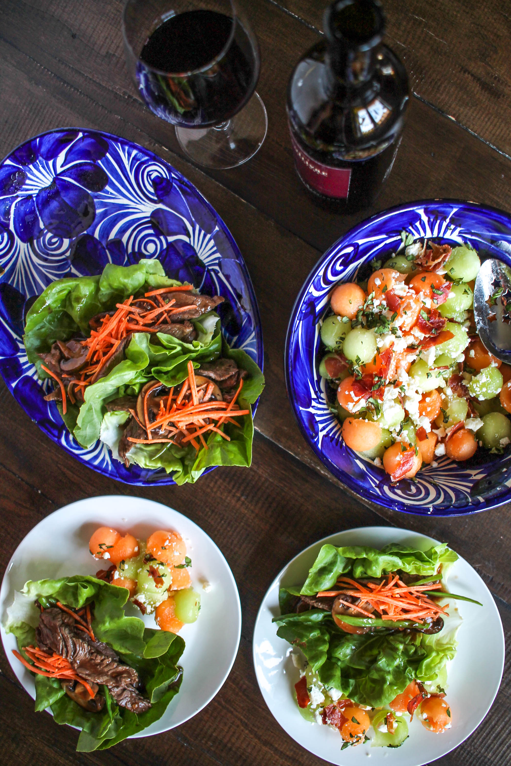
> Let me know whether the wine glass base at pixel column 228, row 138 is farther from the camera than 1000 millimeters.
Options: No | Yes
No
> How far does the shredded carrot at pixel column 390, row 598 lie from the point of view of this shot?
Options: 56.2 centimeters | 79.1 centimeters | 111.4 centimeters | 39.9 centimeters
56.2 centimeters
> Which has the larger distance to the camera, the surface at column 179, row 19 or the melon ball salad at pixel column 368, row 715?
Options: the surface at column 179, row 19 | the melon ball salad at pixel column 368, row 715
the melon ball salad at pixel column 368, row 715
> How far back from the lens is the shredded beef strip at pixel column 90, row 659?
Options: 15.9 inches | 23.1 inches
23.1 inches
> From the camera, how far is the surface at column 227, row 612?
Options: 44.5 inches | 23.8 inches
23.8 inches
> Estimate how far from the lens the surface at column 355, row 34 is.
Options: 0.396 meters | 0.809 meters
0.396 meters
